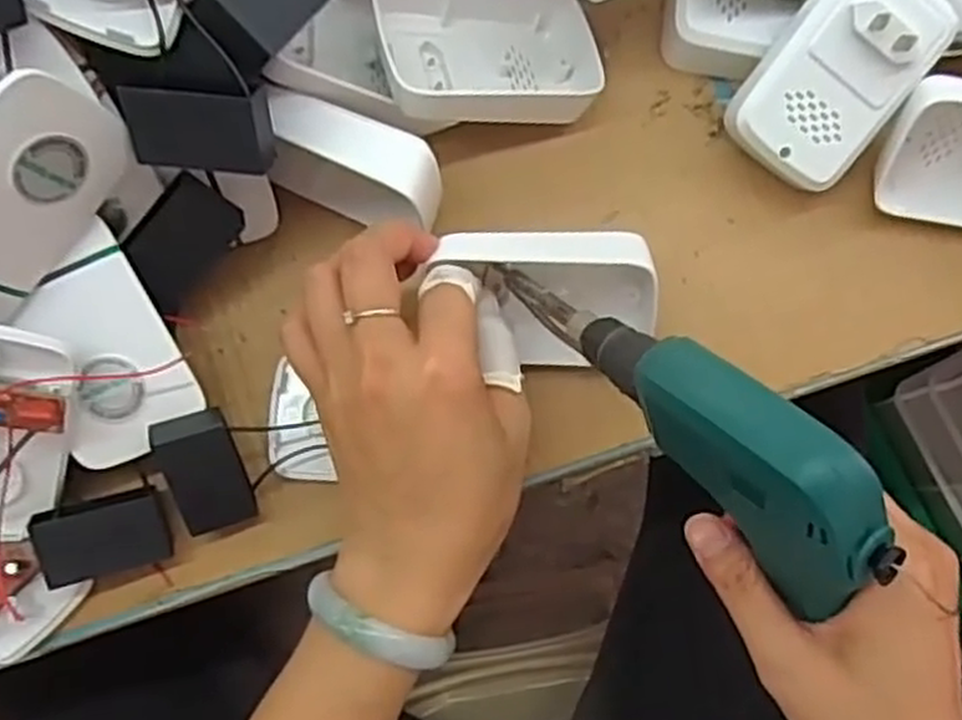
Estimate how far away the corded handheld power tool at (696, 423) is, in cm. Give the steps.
Opposite edges: (506, 266), (822, 620)
Actual span across the view ≈ 16.6 cm
Span in the image = √((822 - 506)² + (620 - 266)²) = 475 px
Focal length ≈ 860 px
Depth = focal length · actual span / span in the image = 860 · 16.6 / 475 = 30.1 cm
